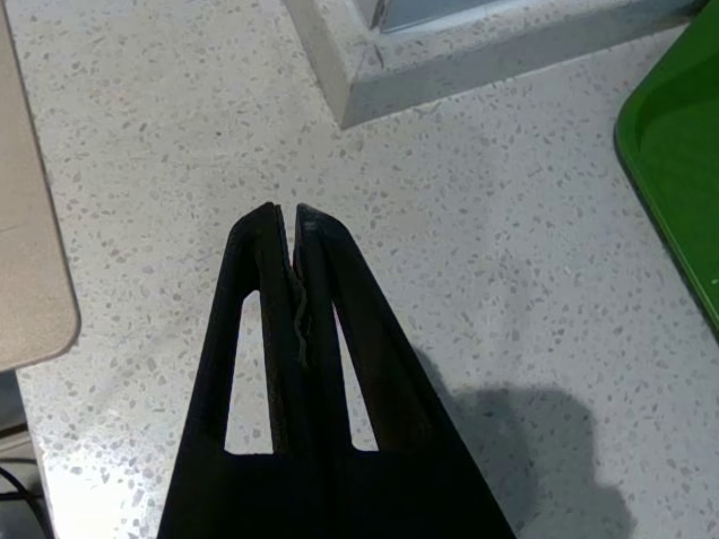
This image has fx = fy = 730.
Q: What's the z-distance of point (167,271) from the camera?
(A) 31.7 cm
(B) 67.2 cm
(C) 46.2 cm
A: A
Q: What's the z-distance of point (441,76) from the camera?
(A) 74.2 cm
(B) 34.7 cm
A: B
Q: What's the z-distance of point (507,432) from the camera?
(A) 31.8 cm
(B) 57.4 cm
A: A
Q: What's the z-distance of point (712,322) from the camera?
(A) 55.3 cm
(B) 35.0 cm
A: B
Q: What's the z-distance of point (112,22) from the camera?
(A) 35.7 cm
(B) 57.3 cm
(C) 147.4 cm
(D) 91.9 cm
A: A
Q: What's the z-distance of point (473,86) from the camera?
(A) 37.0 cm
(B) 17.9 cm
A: A
